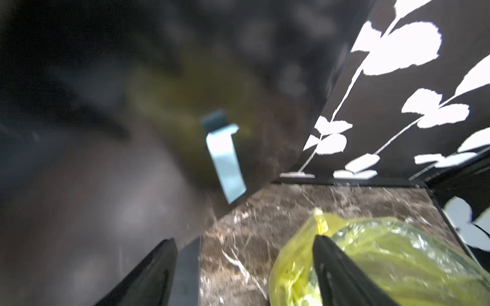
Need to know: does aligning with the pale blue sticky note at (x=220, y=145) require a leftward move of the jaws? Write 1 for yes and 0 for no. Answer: 1
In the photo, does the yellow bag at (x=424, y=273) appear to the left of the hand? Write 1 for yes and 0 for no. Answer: 0
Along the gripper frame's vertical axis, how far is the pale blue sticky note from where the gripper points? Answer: Roughly 3 centimetres up.
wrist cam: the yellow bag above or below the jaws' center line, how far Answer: Just 14 centimetres down.
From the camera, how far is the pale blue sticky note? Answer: About 13 centimetres.
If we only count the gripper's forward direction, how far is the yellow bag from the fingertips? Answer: Estimated 7 centimetres.
